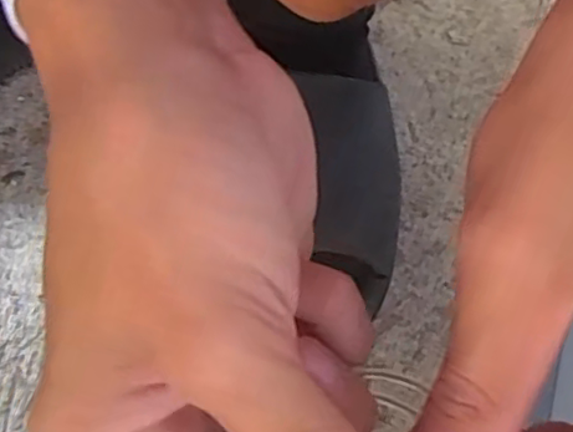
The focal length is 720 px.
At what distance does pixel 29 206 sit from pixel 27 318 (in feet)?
0.23

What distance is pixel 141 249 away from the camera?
0.13 m

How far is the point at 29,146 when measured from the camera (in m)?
0.42

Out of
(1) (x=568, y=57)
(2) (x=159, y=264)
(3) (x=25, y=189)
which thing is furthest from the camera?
(3) (x=25, y=189)

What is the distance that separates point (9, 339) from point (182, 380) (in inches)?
10.39

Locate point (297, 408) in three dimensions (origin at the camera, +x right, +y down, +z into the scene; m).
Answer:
(0.002, 0.034, 0.127)

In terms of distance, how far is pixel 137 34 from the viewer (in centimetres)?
14.0

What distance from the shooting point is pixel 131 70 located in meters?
0.14

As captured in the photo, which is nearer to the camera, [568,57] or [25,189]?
[568,57]

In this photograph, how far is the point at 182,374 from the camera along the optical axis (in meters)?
0.13

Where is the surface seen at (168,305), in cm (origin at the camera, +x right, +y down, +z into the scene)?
(-2.1, 1.6, 12.5)

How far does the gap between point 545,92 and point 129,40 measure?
80 mm

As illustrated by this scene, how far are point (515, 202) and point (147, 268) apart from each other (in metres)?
0.07

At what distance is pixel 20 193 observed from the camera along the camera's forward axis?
404mm

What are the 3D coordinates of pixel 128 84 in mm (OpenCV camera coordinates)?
(-29, -24, 134)

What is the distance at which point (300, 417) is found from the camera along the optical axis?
12.8cm

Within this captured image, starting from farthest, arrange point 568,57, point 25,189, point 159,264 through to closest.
point 25,189 → point 568,57 → point 159,264

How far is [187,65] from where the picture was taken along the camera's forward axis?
5.61 inches

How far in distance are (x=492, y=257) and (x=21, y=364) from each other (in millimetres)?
282

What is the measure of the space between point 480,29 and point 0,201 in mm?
337

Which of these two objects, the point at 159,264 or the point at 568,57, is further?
the point at 568,57

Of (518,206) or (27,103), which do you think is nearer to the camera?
(518,206)

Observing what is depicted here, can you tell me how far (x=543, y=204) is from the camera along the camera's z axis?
0.13 meters
